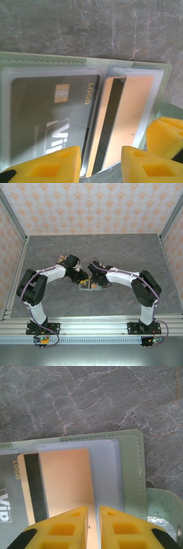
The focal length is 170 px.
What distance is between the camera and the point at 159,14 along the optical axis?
126mm

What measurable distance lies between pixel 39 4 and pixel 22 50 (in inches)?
0.90

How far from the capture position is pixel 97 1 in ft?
0.30

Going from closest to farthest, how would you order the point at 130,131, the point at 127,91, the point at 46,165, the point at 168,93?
the point at 46,165 → the point at 127,91 → the point at 130,131 → the point at 168,93

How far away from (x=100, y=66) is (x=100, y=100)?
22mm

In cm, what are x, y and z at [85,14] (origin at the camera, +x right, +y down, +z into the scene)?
(-0.4, -4.3, 9.1)

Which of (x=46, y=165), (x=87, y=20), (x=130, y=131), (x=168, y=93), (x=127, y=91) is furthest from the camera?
(x=168, y=93)

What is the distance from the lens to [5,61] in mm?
78

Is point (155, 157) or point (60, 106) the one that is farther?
point (60, 106)

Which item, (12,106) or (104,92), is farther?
(104,92)

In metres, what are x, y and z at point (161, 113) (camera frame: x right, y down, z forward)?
(0.079, 0.025, 0.183)

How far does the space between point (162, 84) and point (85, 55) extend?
4.03 inches

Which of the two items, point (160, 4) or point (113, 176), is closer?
point (160, 4)

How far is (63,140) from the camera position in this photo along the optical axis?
0.11 meters

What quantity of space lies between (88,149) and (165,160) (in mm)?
69

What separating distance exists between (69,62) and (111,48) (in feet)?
0.11

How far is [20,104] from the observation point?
0.09m

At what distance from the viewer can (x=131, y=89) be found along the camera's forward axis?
122mm

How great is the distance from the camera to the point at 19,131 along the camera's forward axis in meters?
0.09

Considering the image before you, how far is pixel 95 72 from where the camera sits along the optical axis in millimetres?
104

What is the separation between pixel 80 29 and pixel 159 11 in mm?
72

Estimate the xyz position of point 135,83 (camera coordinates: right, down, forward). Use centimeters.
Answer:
(3.3, -0.6, 12.2)

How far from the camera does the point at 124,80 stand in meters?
0.11
